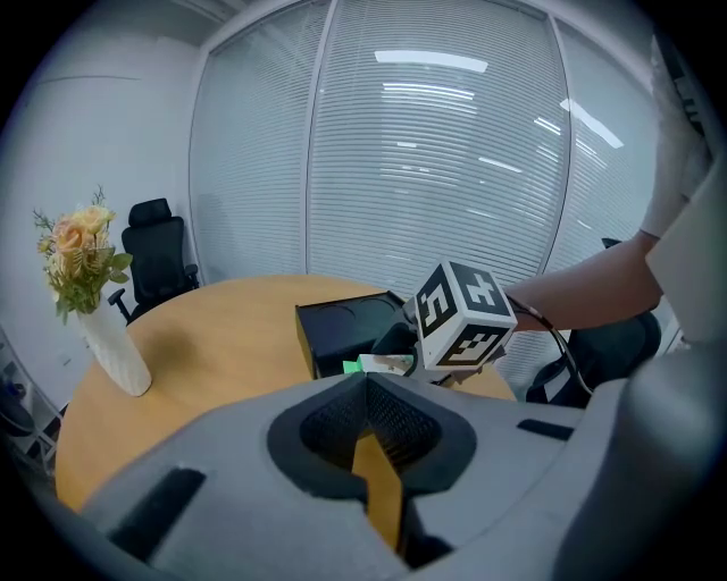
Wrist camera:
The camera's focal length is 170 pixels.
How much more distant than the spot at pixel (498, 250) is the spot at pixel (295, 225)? About 19 centimeters.
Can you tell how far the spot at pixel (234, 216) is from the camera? About 84 centimeters.
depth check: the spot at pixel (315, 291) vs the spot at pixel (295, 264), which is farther The spot at pixel (295, 264).
